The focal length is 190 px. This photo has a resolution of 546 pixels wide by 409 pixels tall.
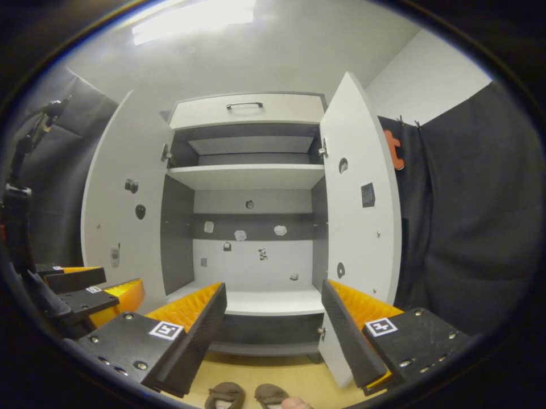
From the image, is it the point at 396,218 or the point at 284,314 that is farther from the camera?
the point at 284,314

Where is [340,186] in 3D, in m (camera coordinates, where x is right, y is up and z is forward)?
(0.147, 0.046, 0.377)

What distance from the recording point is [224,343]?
421 mm

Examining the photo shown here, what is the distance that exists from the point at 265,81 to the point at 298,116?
1.713 metres

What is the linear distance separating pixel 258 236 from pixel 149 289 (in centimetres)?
47.1

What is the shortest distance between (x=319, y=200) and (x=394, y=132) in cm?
82.1

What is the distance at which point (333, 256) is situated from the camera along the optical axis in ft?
1.321

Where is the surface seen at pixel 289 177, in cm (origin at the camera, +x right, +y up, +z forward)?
(5.3, 9.7, 56.9)

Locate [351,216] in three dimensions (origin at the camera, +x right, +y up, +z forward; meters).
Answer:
(0.149, -0.026, 0.323)

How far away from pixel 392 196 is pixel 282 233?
1.832ft

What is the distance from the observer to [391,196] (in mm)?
200

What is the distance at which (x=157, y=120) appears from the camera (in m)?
0.380

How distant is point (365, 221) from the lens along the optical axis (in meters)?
0.265

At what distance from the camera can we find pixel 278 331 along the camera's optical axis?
1.736 ft

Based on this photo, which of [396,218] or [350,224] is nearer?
[396,218]

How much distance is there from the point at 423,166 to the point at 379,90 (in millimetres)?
1278

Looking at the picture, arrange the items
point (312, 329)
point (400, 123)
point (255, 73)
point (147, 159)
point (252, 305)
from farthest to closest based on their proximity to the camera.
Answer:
1. point (255, 73)
2. point (400, 123)
3. point (312, 329)
4. point (252, 305)
5. point (147, 159)

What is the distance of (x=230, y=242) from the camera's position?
0.713 metres

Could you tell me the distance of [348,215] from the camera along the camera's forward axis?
332mm

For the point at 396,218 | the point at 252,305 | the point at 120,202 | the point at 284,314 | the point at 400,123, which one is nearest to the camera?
the point at 396,218

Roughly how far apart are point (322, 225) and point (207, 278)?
527 millimetres

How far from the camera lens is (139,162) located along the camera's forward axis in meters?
0.338
